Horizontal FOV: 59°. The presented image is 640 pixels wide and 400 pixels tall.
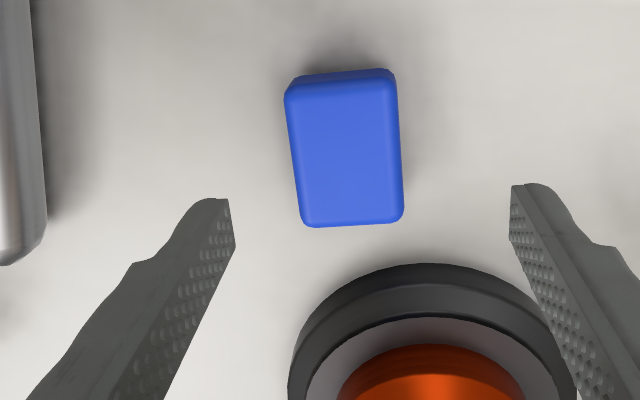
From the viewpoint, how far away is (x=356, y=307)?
0.294m

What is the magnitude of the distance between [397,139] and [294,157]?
0.047m

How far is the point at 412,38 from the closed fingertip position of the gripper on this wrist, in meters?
0.123

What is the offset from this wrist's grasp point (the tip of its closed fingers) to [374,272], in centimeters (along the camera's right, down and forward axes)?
(1.6, 3.4, 14.1)

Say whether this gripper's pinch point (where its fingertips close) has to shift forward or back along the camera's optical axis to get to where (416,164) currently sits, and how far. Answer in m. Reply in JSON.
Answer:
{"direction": "forward", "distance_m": 0.115}

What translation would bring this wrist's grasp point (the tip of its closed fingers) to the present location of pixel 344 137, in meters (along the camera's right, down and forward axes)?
(-0.003, -0.032, 0.081)

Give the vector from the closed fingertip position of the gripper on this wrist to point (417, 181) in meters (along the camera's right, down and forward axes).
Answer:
(0.035, -0.014, 0.119)

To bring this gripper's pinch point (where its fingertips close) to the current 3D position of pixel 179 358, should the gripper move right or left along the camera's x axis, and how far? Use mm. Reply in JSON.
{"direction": "left", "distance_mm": 45}

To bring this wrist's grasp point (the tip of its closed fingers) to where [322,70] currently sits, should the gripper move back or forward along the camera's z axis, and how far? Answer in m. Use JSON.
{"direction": "forward", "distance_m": 0.100}

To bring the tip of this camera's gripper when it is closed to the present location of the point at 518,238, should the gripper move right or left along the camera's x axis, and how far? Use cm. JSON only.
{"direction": "right", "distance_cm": 3.8}

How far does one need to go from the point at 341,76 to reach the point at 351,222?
6.7 cm

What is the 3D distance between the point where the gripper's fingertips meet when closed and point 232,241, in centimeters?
4.0

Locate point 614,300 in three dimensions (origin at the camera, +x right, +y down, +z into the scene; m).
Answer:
(0.054, 0.018, 0.104)

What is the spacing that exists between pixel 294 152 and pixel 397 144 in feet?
0.151

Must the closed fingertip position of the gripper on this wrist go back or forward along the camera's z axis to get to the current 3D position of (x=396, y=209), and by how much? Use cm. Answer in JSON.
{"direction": "forward", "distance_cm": 9.4}

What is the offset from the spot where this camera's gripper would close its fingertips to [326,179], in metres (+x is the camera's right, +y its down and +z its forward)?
(-0.011, -0.014, 0.090)

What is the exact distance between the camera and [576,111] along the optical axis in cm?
26.4

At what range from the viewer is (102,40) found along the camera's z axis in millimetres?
272

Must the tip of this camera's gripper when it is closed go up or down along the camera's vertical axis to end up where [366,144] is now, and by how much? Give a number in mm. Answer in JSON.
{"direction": "up", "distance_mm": 29}

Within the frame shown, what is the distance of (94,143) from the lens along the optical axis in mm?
295
